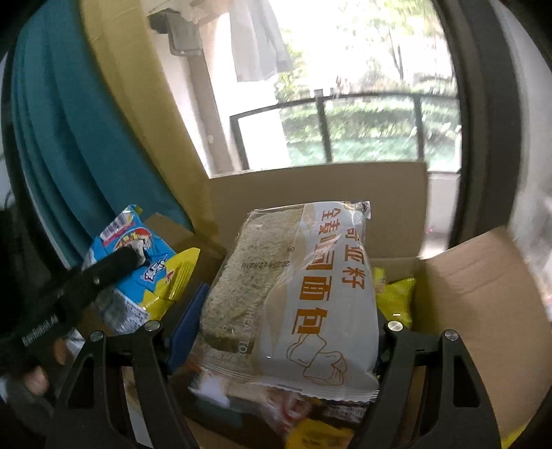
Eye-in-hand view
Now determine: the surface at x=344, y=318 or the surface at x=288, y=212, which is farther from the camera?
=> The surface at x=288, y=212.
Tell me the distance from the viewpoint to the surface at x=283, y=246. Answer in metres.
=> 0.126 meters.
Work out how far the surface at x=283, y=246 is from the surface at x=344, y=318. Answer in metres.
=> 0.059 meters.
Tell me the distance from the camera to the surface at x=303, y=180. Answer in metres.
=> 0.225 meters.
